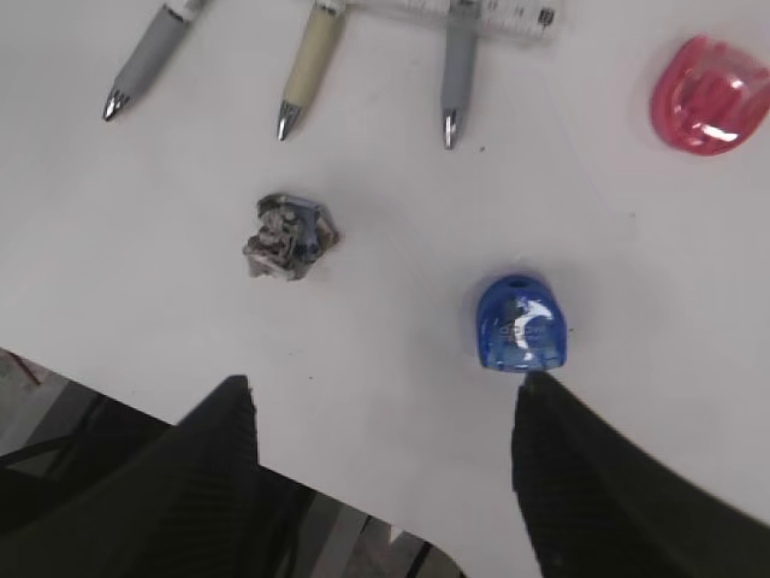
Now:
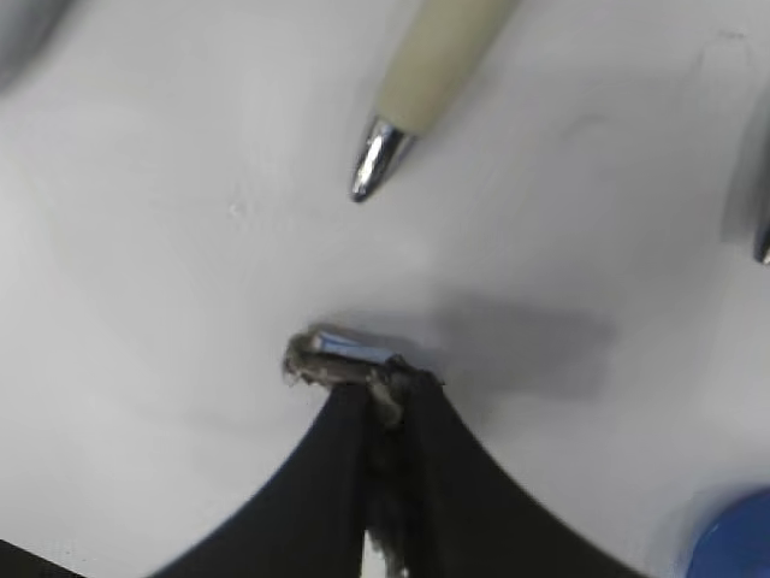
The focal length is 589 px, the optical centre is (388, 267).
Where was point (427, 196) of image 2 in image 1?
[315, 138]
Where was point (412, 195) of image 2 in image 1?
[308, 138]
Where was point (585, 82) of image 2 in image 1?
[369, 81]
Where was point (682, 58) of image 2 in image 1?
[403, 68]
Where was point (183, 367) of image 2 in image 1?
[207, 247]
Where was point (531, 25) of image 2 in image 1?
[344, 61]
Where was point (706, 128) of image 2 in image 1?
[420, 95]
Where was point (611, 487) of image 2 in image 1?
[429, 290]
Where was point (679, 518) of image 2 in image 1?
[467, 305]
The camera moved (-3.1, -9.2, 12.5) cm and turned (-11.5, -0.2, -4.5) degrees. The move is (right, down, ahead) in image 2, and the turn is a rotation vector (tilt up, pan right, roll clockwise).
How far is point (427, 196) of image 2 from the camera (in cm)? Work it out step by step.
Same point in image 1: (315, 138)
Lens distortion: small
Without the rotation = (315, 138) rotated by (11.5, 0.2, 4.5) degrees = (328, 1)
Disparity in y = 1 - 196 = -195 px
Pixels from centre = 1 - 267 = -266 px
Depth = (focal length * move down - pixels from centre * move ahead) / disparity = (589 * (-9.2) - (-266) * 12.5) / (-195) = (-5418.8 - (-3325)) / (-195) = -2093.8 / (-195) = 10.7 cm
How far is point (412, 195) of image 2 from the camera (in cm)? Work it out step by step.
Same point in image 1: (308, 138)
Lens distortion: small
Without the rotation = (308, 138) rotated by (11.5, 0.2, 4.5) degrees = (321, 0)
Disparity in y = 0 - 195 = -195 px
Pixels from centre = 0 - 267 = -267 px
Depth = (focal length * move down - pixels from centre * move ahead) / disparity = (589 * (-9.2) - (-267) * 12.5) / (-195) = (-5418.8 - (-3337.5)) / (-195) = -2081.3 / (-195) = 10.7 cm
